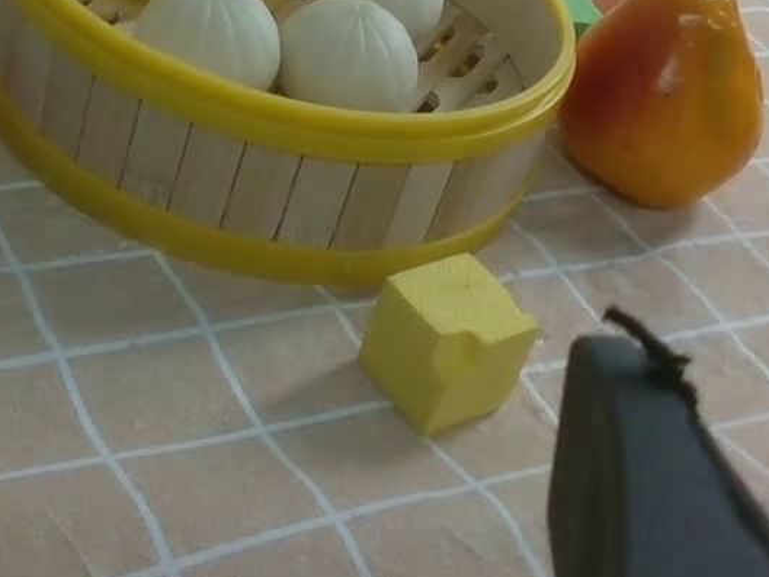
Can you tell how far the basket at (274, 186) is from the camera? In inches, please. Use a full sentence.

The basket at (274, 186) lies at roughly 16.3 in from the camera.

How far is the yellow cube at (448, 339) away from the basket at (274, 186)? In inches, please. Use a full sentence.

The vector from the yellow cube at (448, 339) to the basket at (274, 186) has a length of 2.9 in.

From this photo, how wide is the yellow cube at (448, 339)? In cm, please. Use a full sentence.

Measured across, the yellow cube at (448, 339) comes to 4.8 cm.

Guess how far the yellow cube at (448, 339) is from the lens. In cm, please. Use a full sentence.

Measured from the camera, the yellow cube at (448, 339) is 37.9 cm away.

